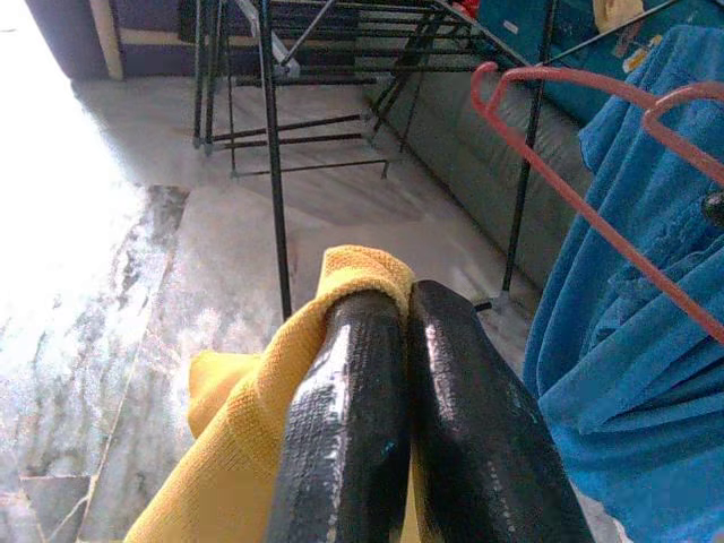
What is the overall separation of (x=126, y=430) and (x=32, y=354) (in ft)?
0.761

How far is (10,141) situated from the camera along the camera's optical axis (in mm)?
1160

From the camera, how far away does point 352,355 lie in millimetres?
65

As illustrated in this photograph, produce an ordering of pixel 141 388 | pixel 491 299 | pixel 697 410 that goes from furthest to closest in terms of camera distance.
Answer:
pixel 491 299 → pixel 141 388 → pixel 697 410

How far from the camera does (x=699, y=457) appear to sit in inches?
20.12

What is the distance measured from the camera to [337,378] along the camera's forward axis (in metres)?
0.063

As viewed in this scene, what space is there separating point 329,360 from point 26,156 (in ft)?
4.561

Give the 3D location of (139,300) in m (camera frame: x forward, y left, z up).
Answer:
(0.912, 0.451, -0.058)

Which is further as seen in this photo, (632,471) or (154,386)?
(154,386)

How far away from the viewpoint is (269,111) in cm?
66.1

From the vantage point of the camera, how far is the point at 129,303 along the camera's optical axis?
904 millimetres

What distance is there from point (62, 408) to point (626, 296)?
33.53 inches

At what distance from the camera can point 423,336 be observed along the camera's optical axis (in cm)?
7.3

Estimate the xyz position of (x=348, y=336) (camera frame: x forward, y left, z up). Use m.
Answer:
(0.070, 0.003, -0.010)

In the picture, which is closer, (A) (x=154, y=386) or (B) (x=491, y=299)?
(A) (x=154, y=386)

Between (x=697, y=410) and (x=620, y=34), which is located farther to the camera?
(x=620, y=34)

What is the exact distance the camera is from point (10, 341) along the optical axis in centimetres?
80.8

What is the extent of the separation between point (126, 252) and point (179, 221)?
0.144 metres

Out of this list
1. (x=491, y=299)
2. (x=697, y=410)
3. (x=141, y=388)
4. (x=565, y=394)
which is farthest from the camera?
(x=491, y=299)

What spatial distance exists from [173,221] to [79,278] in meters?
0.240

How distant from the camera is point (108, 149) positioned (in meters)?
1.208

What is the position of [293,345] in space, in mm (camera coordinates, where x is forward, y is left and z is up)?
(88, 14, -14)

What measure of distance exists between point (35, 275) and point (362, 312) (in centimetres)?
105.9
